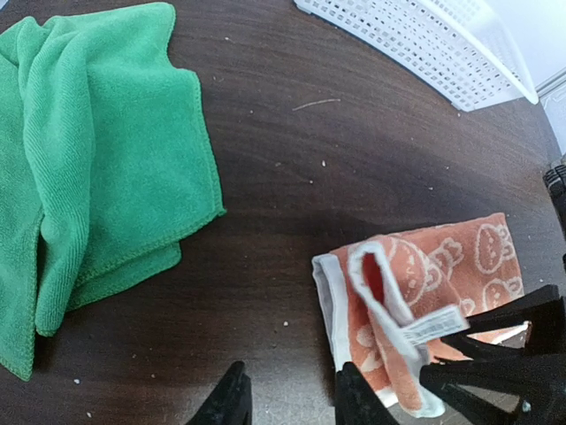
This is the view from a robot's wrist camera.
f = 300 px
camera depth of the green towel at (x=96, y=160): 16.5 centimetres
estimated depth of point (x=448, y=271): 23.1 centimetres
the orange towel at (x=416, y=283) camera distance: 18.5 centimetres
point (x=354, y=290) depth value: 17.5 centimetres
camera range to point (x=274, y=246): 20.1 centimetres
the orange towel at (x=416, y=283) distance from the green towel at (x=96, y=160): 22.8 centimetres
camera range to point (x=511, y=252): 25.8 centimetres
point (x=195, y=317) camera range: 17.0 centimetres
